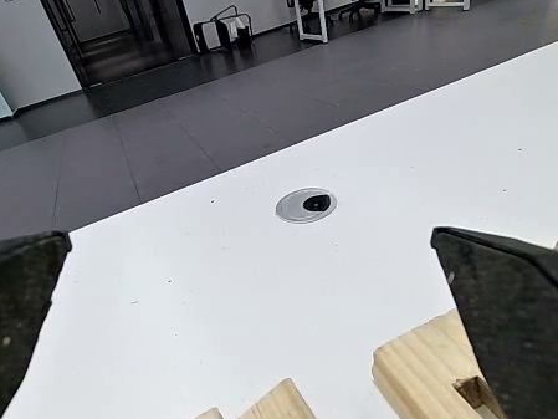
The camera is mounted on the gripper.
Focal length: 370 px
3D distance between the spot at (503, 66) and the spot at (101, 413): 0.681 metres
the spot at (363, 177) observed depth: 0.417 metres
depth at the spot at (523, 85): 0.526 metres
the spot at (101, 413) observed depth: 0.233 metres
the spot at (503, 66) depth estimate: 0.596 metres
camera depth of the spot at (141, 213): 0.460 metres
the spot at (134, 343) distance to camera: 0.279 metres
